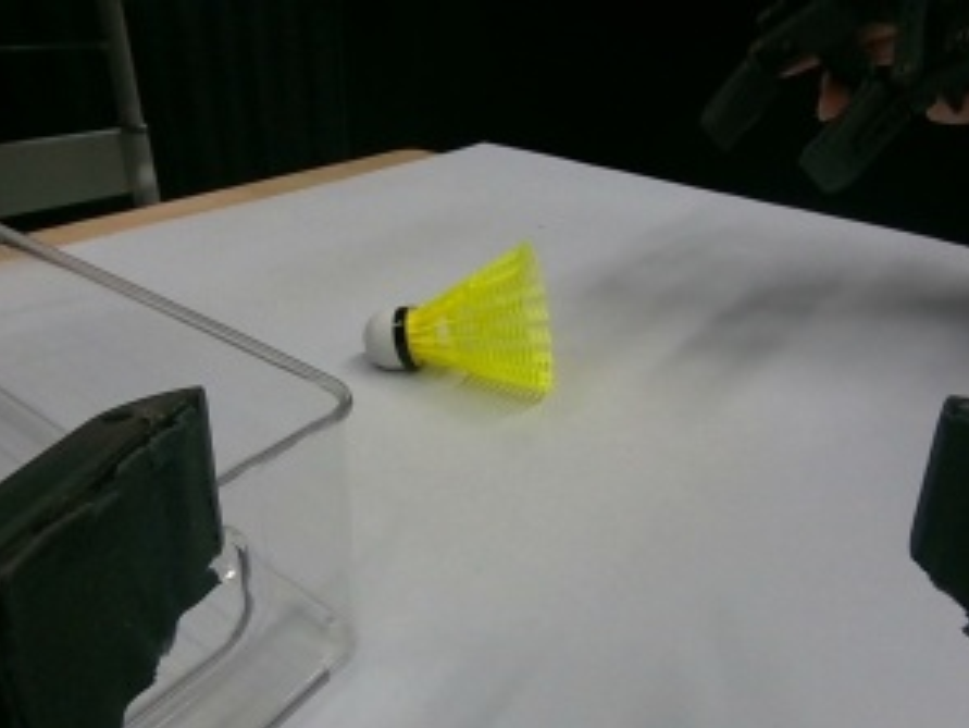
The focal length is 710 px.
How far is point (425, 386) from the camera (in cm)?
30.9
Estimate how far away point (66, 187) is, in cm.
158.6
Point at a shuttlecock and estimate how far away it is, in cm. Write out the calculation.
Pixel: (477, 334)
Opposite edges: (368, 332), (547, 317)
Apparent span = sqrt((547 - 368)^2 + (332 - 317)^2) = 180 px
Actual span ≈ 8.0 cm
Distance = focal length * actual span / apparent span = 710 * 8.0 / 180 = 31.6 cm
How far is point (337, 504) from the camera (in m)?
0.158
